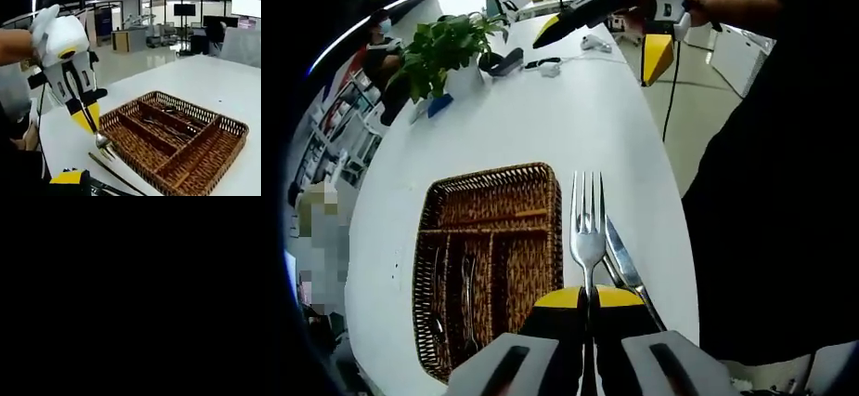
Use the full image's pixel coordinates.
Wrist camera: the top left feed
Seen from the camera, the point at [238, 194] lies at a depth of 217 mm.
Looking through the camera, the wicker tray located at [190, 185] is about 271 mm away.
Between the point at [44, 140] and the point at [140, 19], the more distant from the lens is the point at [140, 19].
The point at [140, 19] and the wicker tray located at [190, 185] sit about 6057 mm from each other.
